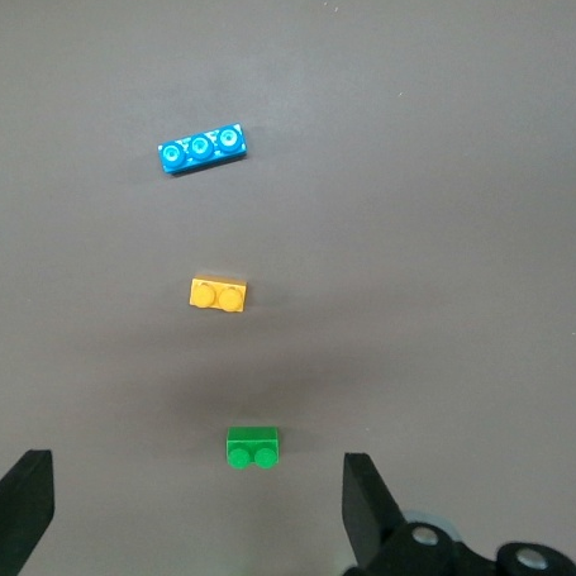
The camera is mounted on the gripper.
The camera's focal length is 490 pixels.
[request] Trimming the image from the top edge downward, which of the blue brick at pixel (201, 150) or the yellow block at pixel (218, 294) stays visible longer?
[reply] the yellow block
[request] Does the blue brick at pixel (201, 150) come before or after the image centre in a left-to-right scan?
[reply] before
